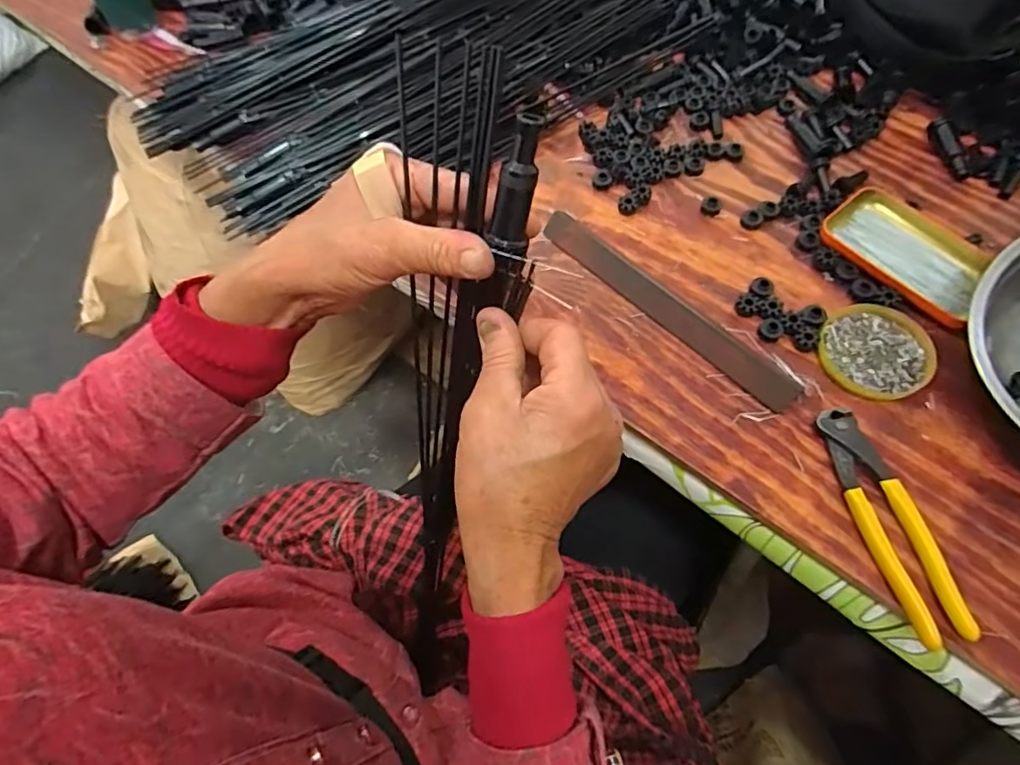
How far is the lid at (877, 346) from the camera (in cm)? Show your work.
Edges: (817, 352), (937, 352)
Physical span across the line of sight ≈ 9.7 cm
Span in the image = 937 - 817 = 120 px
Focal length ≈ 570 px
Depth = focal length * physical span / span in the image = 570 * 9.7 / 120 = 46.1 cm
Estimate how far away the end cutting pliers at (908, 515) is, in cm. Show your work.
Edges: (839, 407), (964, 639)
Physical span across the line of sight ≈ 18.4 cm
Span in the image = sqrt((964 - 839)^2 + (639 - 407)^2) = 264 px
Depth = focal length * physical span / span in the image = 570 * 18.4 / 264 = 39.7 cm
